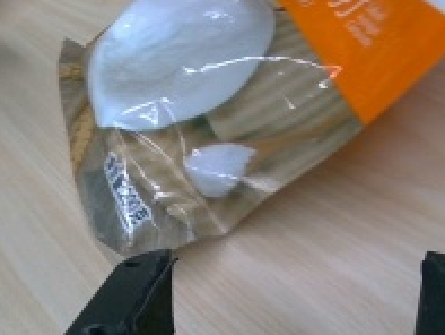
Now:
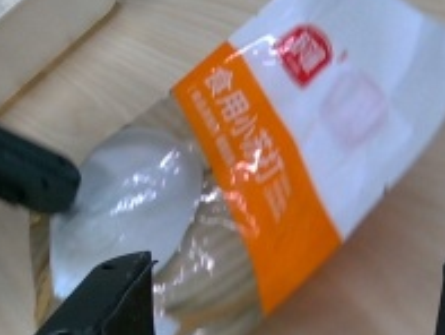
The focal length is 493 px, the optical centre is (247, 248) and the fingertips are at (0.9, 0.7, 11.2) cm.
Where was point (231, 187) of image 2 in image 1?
[308, 24]
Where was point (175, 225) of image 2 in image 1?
[243, 61]
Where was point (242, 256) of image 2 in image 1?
[324, 86]
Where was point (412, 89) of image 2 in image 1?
out of view
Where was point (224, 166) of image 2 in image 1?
[298, 4]
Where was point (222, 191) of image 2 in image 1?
[296, 27]
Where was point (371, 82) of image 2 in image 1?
out of view
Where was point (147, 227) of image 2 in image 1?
[213, 61]
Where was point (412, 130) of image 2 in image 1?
out of view
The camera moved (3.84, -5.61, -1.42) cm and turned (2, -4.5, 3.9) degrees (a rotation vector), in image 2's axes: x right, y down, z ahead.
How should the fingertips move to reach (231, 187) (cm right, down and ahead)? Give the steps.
Same point in image 1: (308, 24)
Lens distortion: small
With the camera's turn undone = (308, 24) rotated by (-2, 4.5, -3.9) degrees = (332, 37)
Disparity in y = 37 - 187 = -150 px
Pixels from centre = 37 - 248 = -211 px
Depth = (focal length · move down - pixels from centre · move ahead) / disparity = (493 · (-5.61) - (-211) · (-1.42)) / (-150) = (-2765.73 - 299.62) / (-150) = -3065.35 / (-150) = 20.4 cm
Right of the camera = (x - centre x) · depth / focal length = (231 - 247) · 20.4 / 493 = -0.7 cm
Down from the camera = (y - centre y) · depth / focal length = (187 - 248) · 20.4 / 493 = -2.5 cm
From the fingertips = (right, down, depth) - fingertips = (-0.7, -2.5, 20.4) - (0.9, 0.7, 11.2) = (-1.6, -3.2, 9.2) cm
Is that point where the fingertips would close? no
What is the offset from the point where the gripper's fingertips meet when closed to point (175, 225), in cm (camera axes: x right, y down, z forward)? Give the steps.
Same point in image 1: (243, 61)
Lens distortion: small
With the camera's turn undone = (243, 61) rotated by (-2, 4.5, -3.9) degrees = (270, 80)
Disparity in y = 80 - 225 = -145 px
Pixels from centre = 80 - 248 = -168 px
Depth = (focal length · move down - pixels from centre · move ahead) / disparity = (493 · (-5.61) - (-168) · (-1.42)) / (-145) = (-2765.73 - 238.56) / (-145) = -3004.29 / (-145) = 20.7 cm
Right of the camera = (x - centre x) · depth / focal length = (175 - 247) · 20.7 / 493 = -3.0 cm
Down from the camera = (y - centre y) · depth / focal length = (225 - 248) · 20.7 / 493 = -1.0 cm
From the fingertips = (right, down, depth) - fingertips = (-3.0, -1.0, 20.7) - (0.9, 0.7, 11.2) = (-3.9, -1.7, 9.5) cm
Is that point where the fingertips would close? no
